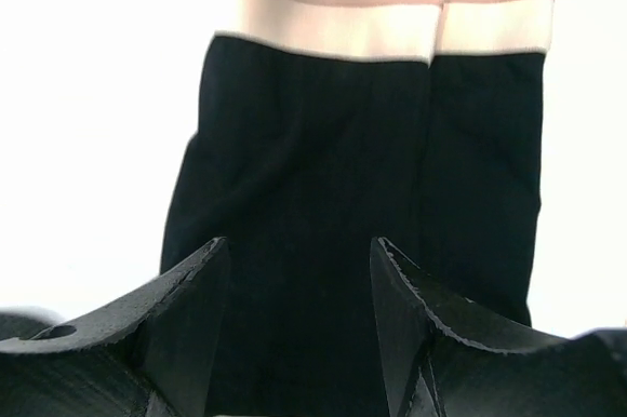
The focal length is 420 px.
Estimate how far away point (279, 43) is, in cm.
20.7
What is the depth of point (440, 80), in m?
0.209
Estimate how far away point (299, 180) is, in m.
0.215
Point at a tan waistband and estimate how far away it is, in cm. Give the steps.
Pixel: (337, 23)
Endpoints: (218, 5), (551, 27)
Size in the image = √((551 - 218)² + (27 - 5)²) = 334 px
Actual size ≈ 15.7 cm
Depth = focal length · actual size / size in the image = 420 · 15.7 / 334 = 19.7 cm
